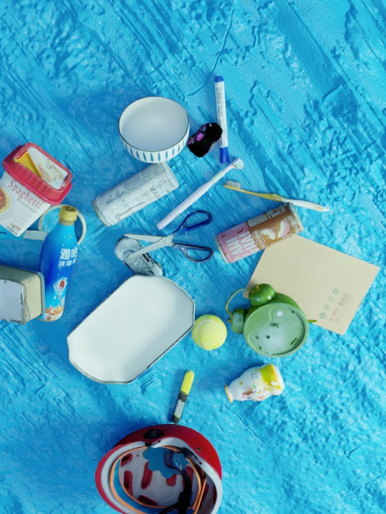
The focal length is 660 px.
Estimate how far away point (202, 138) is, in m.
1.08
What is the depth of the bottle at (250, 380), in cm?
124.3
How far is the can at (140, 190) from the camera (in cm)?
113.9
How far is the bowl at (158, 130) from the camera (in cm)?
109.2
